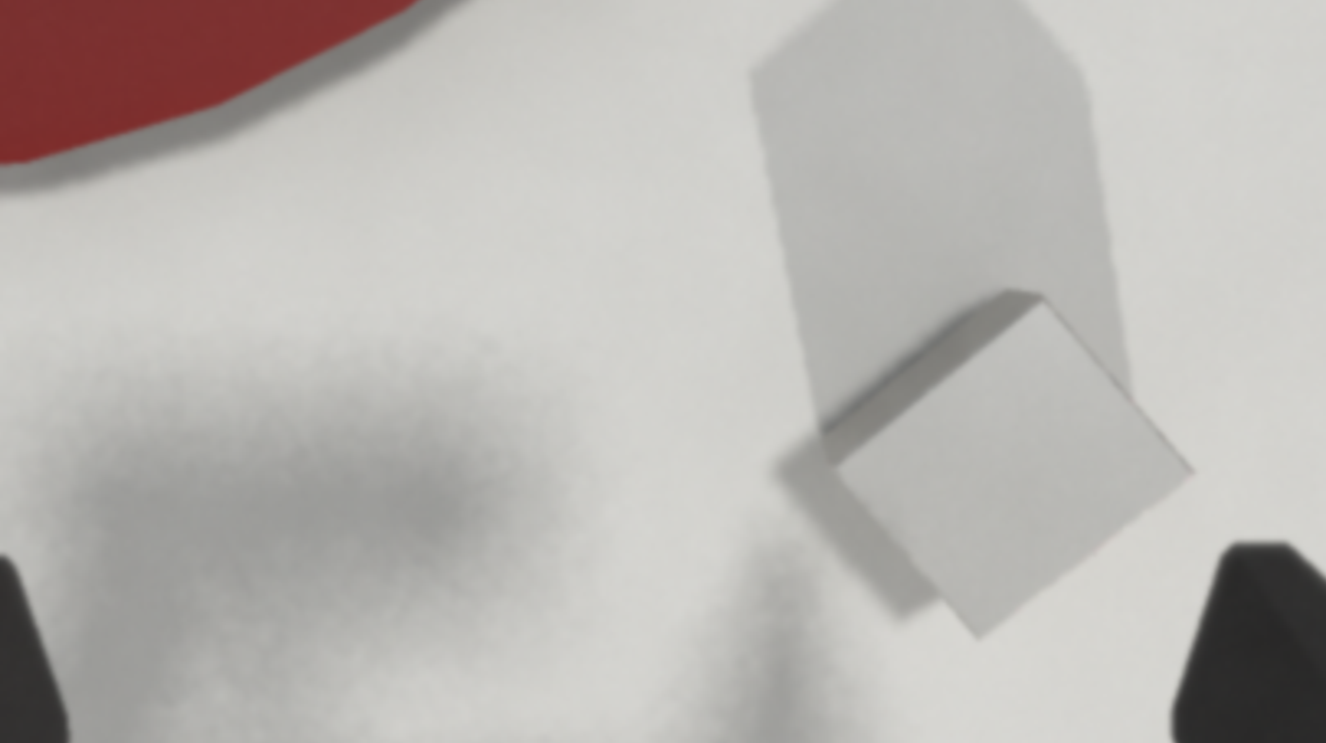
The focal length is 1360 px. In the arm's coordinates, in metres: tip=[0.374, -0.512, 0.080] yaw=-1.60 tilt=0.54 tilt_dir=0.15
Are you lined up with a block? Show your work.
Block: pixel (1003, 459)
Going straight down, the gripper lands at: (679, 451)
Error right in the image ≈ 0.033 m
Error up in the image ≈ 0.002 m
Image right, in the arm's axes = (cos(yaw), sin(yaw)) = (cos(-1.60), sin(-1.60)) = (-0.029, -1.000)
Image up, in the arm's axes = (-sin(yaw), cos(yaw)) = (1.000, -0.029)
Move = error right × image right + error up × image up = 0.033 × (-0.029, -1.000) + 0.002 × (1.000, -0.029) = (0.001, -0.033) m
New position = tip + move = (0.374, -0.512) + (0.001, -0.033) = (0.375, -0.545) m
Distance to move = √(0.001² + (-0.033)²) = 0.033 m
Lined up (within 0.02 m)? 0.033 ≥ 0.02, so no
